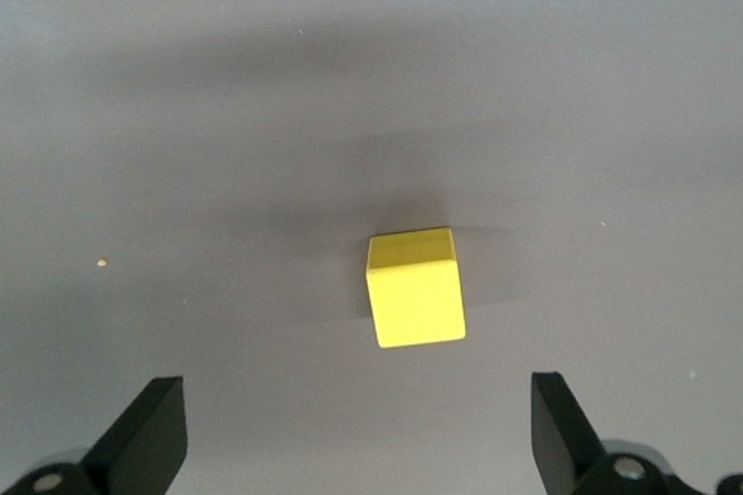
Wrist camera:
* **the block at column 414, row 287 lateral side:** Right.
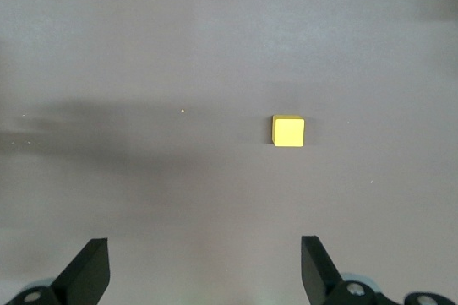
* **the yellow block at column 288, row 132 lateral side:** Right.
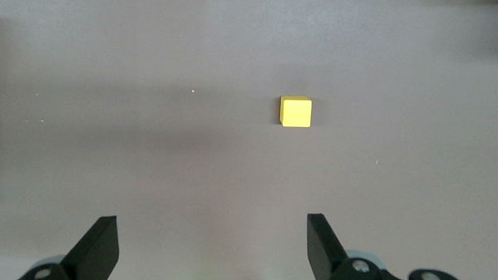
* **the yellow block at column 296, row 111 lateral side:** Right.
